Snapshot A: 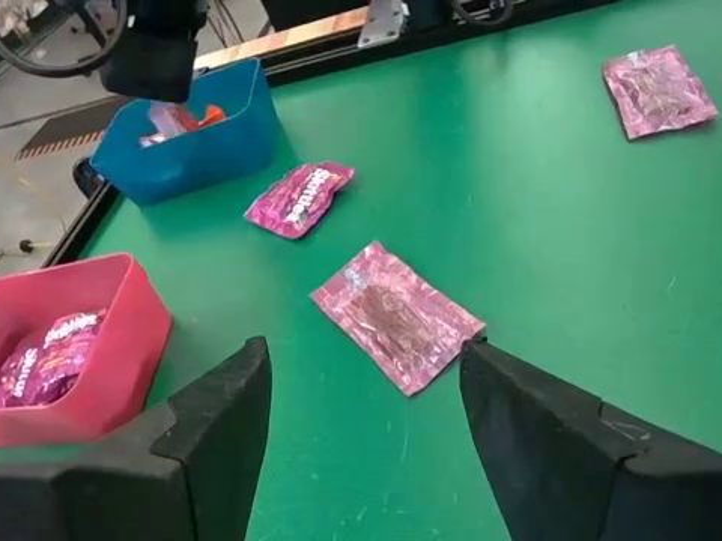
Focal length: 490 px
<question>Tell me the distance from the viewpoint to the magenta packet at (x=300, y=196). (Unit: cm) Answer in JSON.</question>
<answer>{"result_cm": 42.6}</answer>
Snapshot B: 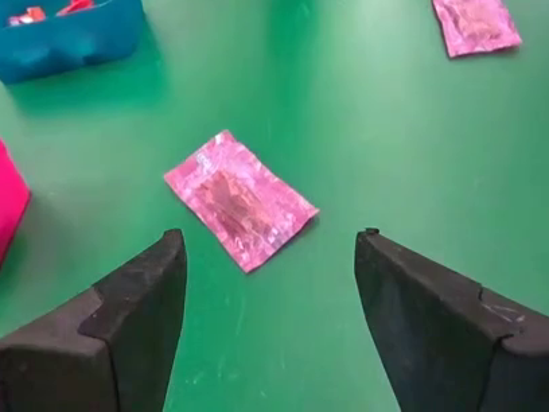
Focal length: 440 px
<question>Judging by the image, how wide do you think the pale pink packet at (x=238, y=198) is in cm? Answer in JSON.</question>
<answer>{"result_cm": 6.0}</answer>
